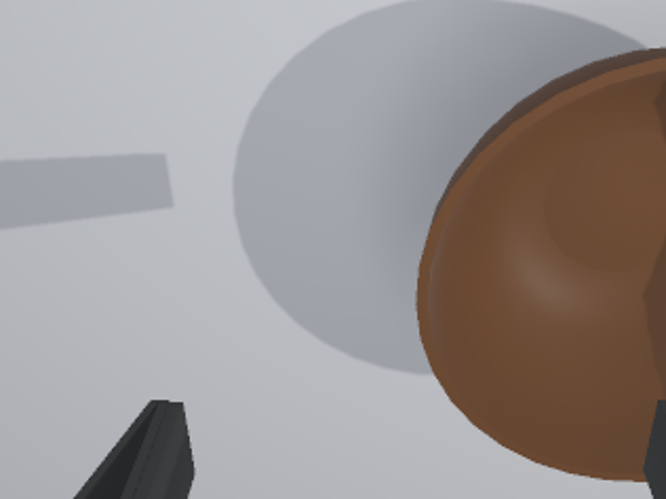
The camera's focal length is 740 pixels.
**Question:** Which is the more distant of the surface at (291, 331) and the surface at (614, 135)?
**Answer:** surface at (291, 331)

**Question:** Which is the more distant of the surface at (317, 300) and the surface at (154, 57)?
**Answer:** surface at (317, 300)

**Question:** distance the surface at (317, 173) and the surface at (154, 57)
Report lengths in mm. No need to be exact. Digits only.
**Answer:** 59

